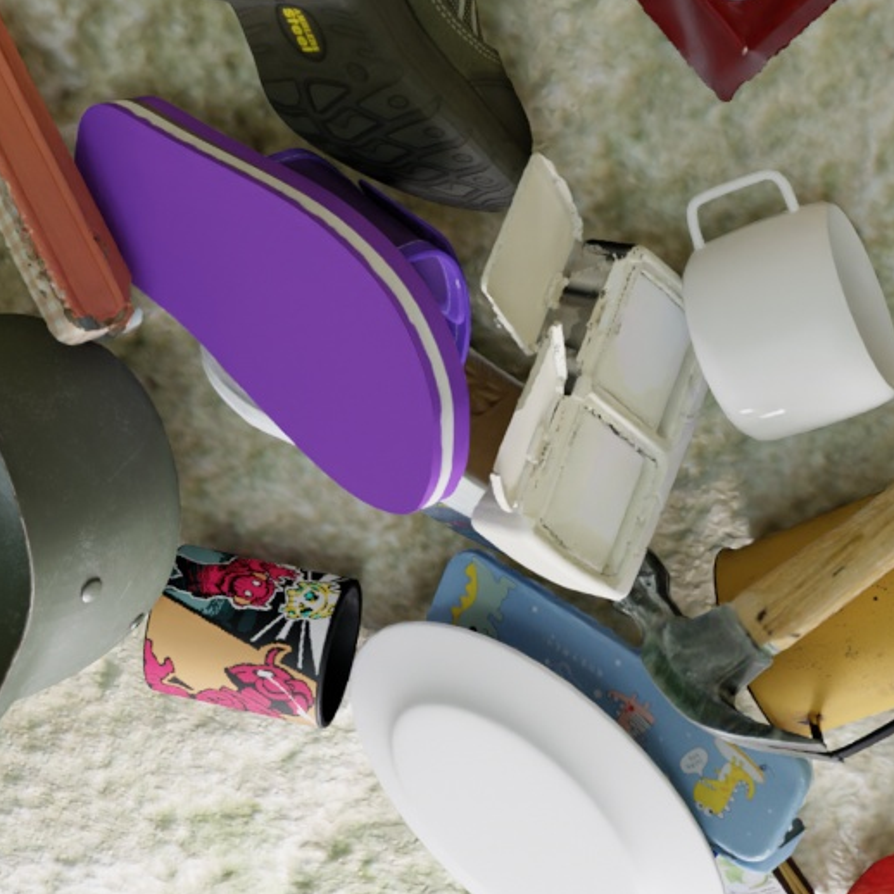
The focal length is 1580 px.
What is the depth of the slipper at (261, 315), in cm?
71.3
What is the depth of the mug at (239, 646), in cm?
87.7
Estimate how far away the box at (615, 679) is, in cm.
79.2
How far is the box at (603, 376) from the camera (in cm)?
66.4
